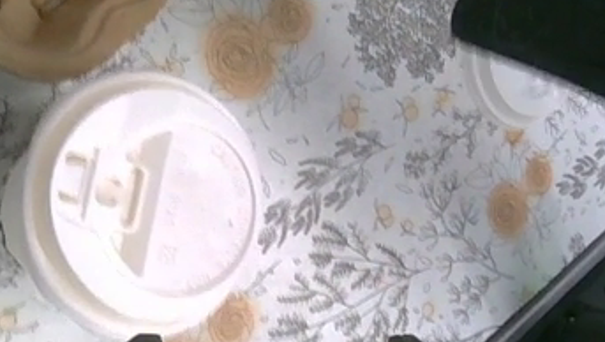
Is the gap between the camera and point x=298, y=184 smaller than 70 centimetres? yes
Point x=408, y=275 to point x=272, y=20, how far? 17.3 centimetres
Estimate the camera's range to point x=321, y=233. 43.4 centimetres
Identify whichever of point x=272, y=20 and point x=440, y=41 lies farther from the camera. point x=440, y=41
What distance is there between point x=336, y=307 and point x=298, y=184? 7.5 centimetres
Can you tell how far point x=336, y=307 is from the camera? 43.6 centimetres
What distance separates point x=339, y=23 from the camera? 45.4 centimetres
What's the depth of point x=408, y=275 in this frame? 46.7 centimetres
